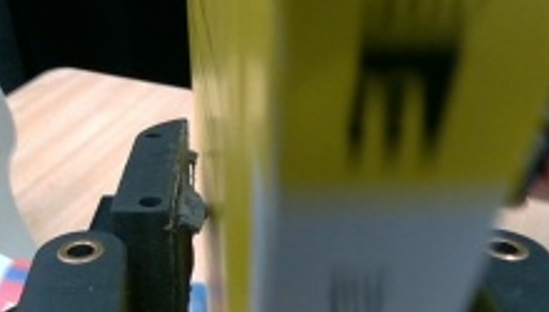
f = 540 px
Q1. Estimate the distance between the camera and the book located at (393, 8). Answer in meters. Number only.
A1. 0.038

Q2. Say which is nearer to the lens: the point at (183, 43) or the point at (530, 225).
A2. point at (530, 225)

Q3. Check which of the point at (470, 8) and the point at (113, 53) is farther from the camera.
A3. point at (113, 53)

